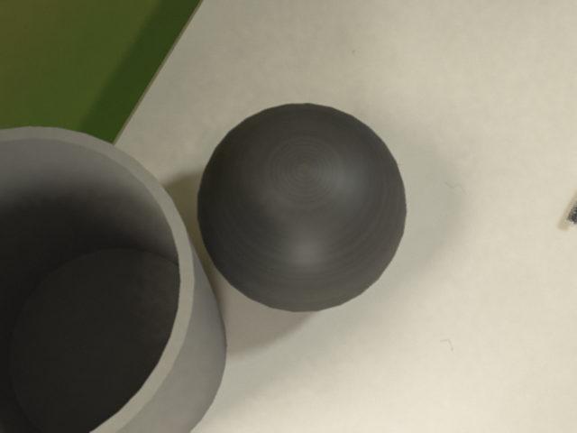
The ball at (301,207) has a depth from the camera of 21 cm.
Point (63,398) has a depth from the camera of 25 cm.
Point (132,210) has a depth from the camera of 21 cm.
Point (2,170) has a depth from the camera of 19 cm.
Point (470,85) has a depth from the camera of 29 cm.
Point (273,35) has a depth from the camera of 30 cm.
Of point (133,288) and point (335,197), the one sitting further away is point (133,288).
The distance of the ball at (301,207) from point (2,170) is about 8 cm.
